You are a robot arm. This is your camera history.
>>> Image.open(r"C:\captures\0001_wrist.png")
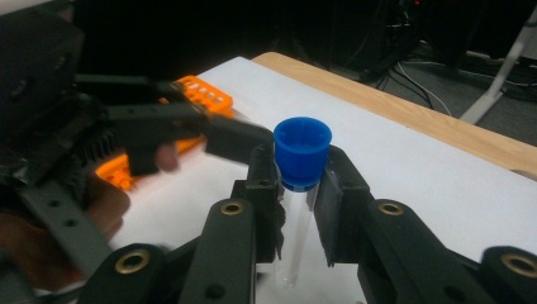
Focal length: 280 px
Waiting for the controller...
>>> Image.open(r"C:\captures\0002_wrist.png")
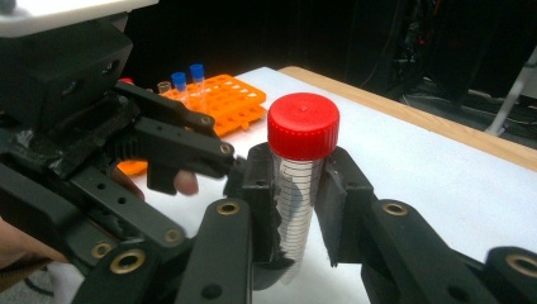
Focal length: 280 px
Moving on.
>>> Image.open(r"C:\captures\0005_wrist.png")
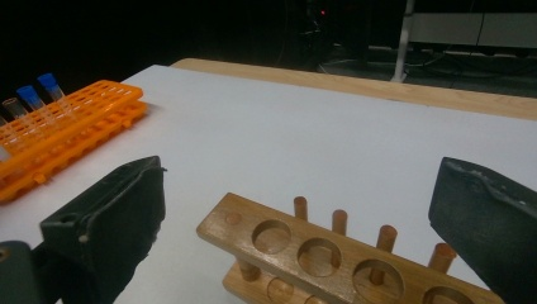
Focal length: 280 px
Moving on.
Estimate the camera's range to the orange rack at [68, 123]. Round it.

0.4 metres.

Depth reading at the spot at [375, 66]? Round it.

1.9 metres.

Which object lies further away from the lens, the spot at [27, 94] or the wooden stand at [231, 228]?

The spot at [27, 94].

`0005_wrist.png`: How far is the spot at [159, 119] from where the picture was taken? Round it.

0.5 metres.

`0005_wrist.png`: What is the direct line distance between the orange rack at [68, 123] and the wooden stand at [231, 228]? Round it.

0.4 metres.

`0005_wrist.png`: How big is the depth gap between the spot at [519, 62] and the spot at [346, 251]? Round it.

1.5 metres.

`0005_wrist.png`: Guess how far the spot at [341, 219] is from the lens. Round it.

0.2 metres.

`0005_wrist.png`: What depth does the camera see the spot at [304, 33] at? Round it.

1.8 metres.

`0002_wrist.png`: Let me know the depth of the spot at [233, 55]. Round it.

1.4 metres.

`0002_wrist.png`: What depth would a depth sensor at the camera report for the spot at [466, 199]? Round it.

0.3 metres.

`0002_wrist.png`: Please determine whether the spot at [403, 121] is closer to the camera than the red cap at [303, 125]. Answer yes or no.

No.

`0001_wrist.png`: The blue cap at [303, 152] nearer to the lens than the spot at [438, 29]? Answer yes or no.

Yes.

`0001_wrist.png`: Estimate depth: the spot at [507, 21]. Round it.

1.6 metres.

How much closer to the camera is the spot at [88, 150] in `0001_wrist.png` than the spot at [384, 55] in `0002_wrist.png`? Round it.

1.4 metres.

